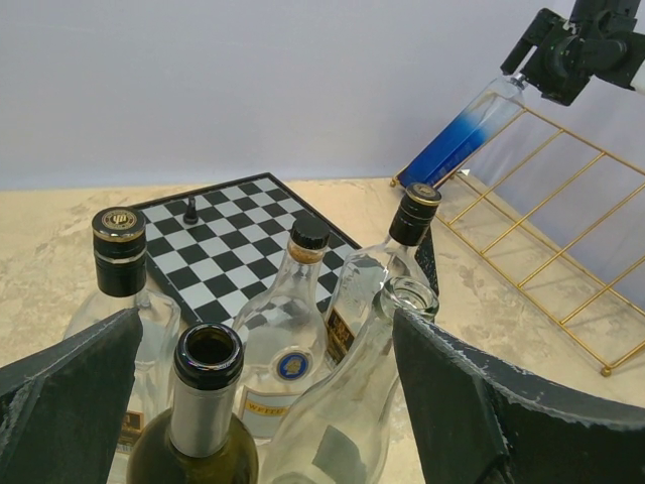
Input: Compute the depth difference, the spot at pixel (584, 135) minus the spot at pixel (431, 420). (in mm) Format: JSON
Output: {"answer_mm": 769}
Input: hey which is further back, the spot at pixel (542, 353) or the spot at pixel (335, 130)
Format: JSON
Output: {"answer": "spot at pixel (335, 130)"}
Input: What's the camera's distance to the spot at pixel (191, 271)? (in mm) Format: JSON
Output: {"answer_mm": 577}
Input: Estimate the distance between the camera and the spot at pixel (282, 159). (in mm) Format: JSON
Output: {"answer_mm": 845}
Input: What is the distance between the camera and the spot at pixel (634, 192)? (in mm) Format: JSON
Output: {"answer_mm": 745}
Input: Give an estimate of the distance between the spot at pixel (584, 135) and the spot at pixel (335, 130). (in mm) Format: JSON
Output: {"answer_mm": 490}
